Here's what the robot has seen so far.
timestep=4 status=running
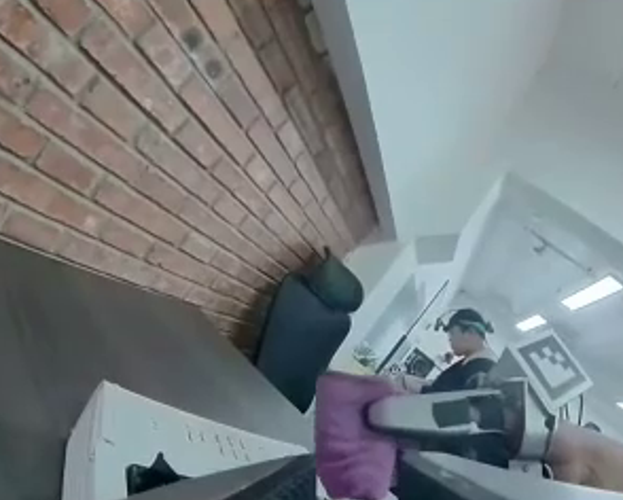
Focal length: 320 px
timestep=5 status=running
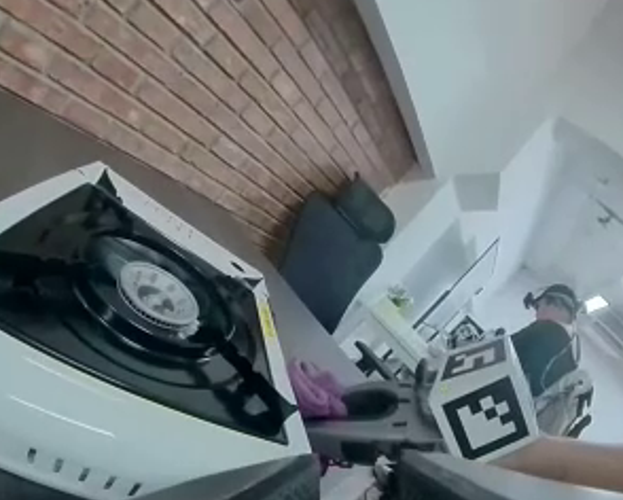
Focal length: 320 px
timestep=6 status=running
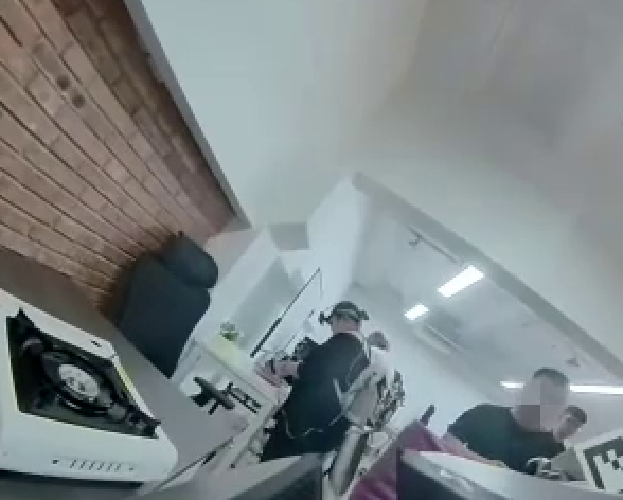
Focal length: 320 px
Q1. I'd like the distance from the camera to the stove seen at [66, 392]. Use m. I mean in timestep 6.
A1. 0.35 metres.

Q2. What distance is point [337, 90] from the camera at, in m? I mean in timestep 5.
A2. 0.99 metres.

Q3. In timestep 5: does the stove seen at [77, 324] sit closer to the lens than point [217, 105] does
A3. Yes.

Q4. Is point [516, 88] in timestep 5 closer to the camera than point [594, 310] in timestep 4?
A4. Yes.

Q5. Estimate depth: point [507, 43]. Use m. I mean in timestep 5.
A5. 1.05 metres.

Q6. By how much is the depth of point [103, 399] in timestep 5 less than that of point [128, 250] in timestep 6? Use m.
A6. 1.12 metres.

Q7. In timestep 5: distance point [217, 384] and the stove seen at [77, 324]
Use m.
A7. 0.09 metres.

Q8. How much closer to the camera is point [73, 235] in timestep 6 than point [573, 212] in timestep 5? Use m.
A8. 2.09 metres.

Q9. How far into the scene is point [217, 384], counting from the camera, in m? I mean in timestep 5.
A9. 0.20 metres.

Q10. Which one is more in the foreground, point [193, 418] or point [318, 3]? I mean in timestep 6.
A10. Point [193, 418].

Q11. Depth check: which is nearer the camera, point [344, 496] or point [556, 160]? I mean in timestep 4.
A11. Point [344, 496].

